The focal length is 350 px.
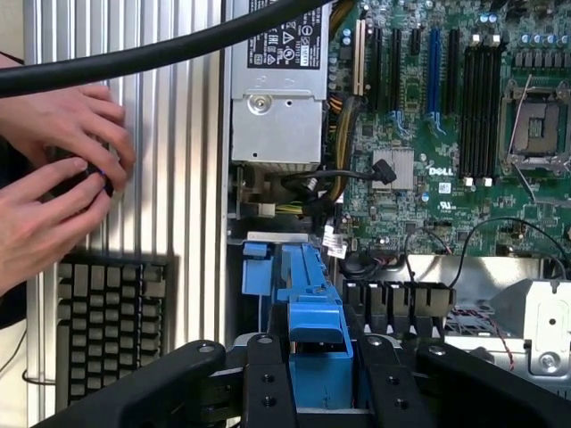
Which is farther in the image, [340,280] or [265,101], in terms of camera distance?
[340,280]

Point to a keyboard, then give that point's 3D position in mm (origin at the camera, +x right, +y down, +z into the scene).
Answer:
(108, 321), at (-202, 118, 397)

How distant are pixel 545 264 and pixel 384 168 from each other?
0.243 meters

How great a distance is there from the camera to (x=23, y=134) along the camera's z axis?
0.346 m

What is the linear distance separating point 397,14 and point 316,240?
0.268 m

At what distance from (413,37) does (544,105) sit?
0.531 ft

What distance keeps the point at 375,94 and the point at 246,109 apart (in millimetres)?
195

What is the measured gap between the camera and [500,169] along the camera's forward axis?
0.386 meters

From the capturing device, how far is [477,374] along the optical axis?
3.55 inches

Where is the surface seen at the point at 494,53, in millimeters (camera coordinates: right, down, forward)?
(226, -178, 375)

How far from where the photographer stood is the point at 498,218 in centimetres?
38.7

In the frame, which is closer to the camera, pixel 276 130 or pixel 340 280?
pixel 276 130

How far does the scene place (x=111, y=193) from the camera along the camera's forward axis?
40.4 centimetres

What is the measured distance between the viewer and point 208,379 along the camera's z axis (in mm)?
96

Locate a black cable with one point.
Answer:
[153,58]

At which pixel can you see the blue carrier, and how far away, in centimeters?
(314, 332), 11.3 centimeters

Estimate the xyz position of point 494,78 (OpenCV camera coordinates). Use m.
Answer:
(0.228, -0.152, 0.378)

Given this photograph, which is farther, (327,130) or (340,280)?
(340,280)

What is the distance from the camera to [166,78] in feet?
1.353

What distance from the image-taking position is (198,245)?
0.419 m
